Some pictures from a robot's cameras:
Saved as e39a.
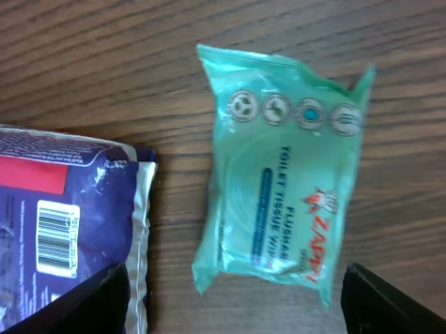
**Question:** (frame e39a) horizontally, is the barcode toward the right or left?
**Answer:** left

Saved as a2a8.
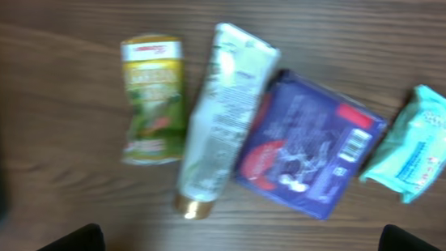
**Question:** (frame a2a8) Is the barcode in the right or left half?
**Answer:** right

